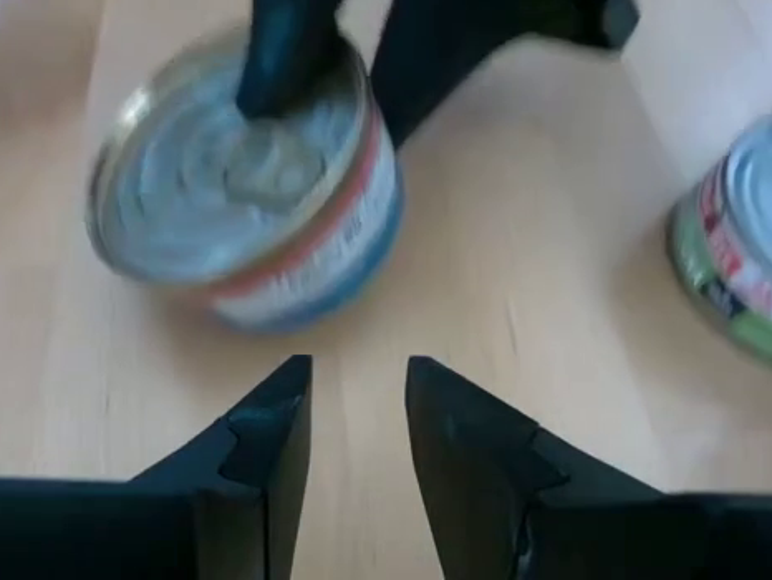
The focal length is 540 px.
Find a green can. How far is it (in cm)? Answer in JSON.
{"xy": [771, 241], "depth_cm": 15.7}
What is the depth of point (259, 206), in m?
0.137
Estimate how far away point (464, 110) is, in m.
0.221
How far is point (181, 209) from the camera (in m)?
0.144
